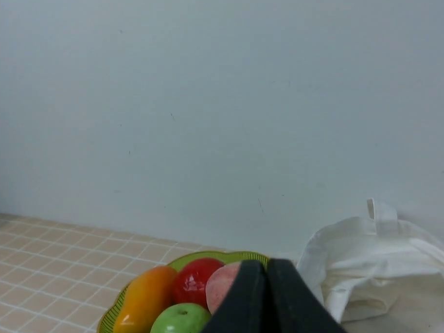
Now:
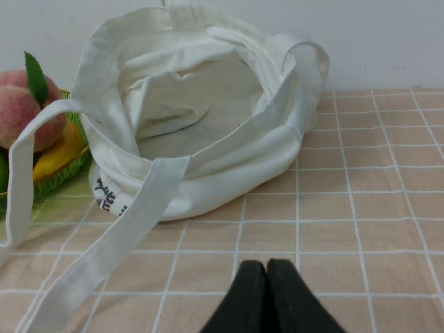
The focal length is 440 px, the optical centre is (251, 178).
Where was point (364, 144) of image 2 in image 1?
out of view
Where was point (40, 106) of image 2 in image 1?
hidden
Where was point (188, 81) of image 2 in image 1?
[386, 286]
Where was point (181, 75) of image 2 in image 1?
[380, 281]
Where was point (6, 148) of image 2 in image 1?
hidden
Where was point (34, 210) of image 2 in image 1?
out of view
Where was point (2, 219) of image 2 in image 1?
out of view
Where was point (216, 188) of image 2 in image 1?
out of view
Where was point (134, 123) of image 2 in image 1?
hidden
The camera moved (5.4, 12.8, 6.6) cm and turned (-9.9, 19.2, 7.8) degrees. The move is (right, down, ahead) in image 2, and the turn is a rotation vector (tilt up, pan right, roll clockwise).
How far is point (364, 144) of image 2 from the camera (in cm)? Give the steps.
Same point in image 1: out of view, so can't triangulate
Estimated depth ~ 48.8 cm
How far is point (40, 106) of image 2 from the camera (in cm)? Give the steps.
Same point in image 1: hidden, so can't triangulate
Estimated depth ~ 42.3 cm
